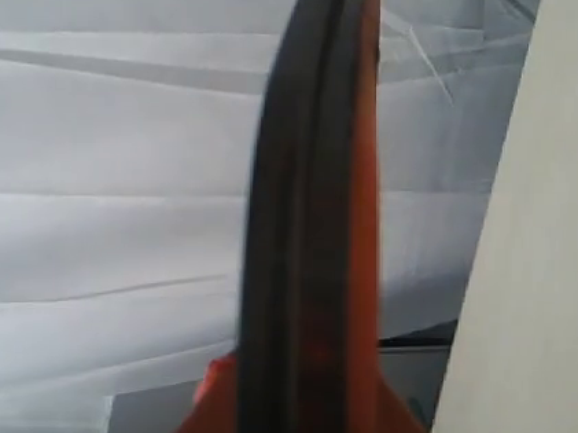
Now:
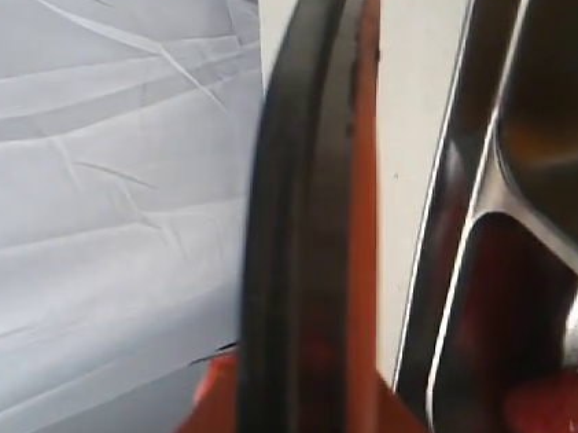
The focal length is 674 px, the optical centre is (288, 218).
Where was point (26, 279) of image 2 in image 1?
[226, 231]
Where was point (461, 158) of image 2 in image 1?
out of view
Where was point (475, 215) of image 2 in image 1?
out of view
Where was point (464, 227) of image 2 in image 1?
out of view
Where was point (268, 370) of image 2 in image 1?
on the gripper
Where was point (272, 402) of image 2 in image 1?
on the gripper
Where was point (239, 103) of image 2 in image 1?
[466, 99]
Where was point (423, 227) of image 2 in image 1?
out of view
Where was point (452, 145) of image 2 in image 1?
out of view
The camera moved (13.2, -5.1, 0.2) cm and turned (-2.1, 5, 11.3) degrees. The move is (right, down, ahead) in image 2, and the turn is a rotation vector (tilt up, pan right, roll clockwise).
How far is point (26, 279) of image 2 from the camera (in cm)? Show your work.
Match in image 1: (226, 231)
Lens distortion: small
Corrected for the turn = (226, 231) rotated by (2.1, -5, -11.3) degrees = (168, 224)
Disparity in x = 168 - 26 = 142 px
Pixels from centre = 168 - 288 = -120 px
Depth = (focal length · move right - pixels from centre · move ahead) / disparity = (674 · 13.2 - (-120) · 0.2) / 142 = (8896.8 - (-24)) / 142 = 8920.8 / 142 = 62.8 cm
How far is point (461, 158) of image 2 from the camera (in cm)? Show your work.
Match in image 1: out of view, so can't triangulate
Depth ≈ 20.1 cm
